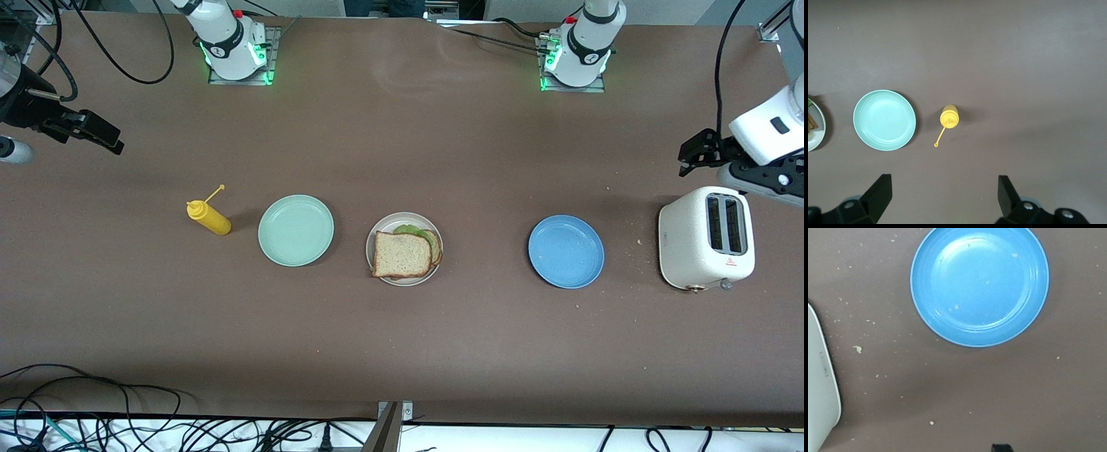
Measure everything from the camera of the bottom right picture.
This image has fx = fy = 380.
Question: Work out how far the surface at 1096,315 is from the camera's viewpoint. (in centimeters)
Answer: 59.6 cm

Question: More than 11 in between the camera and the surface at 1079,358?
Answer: yes

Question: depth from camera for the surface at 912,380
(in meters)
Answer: 0.601 m

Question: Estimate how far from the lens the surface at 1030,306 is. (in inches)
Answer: 22.5 in

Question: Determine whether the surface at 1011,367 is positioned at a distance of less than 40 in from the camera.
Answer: yes

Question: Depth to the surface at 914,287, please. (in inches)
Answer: 21.6 in

